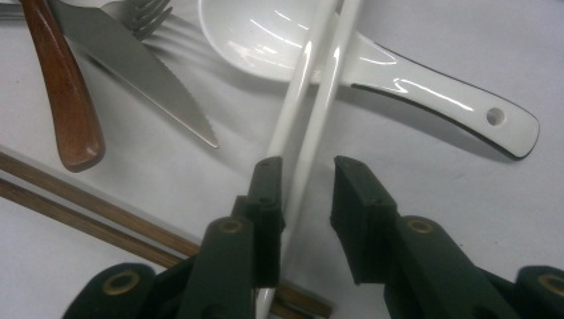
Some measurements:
I need to know: is pixel (107, 196) over 8 centimeters from the camera?
(A) Yes
(B) No
A

How far is pixel (484, 162) from where the picture was taken?
(A) 11.0 centimeters
(B) 17.7 centimeters
A

Is pixel (527, 168) more distant from the camera than 8 centimeters?
(A) No
(B) Yes
B

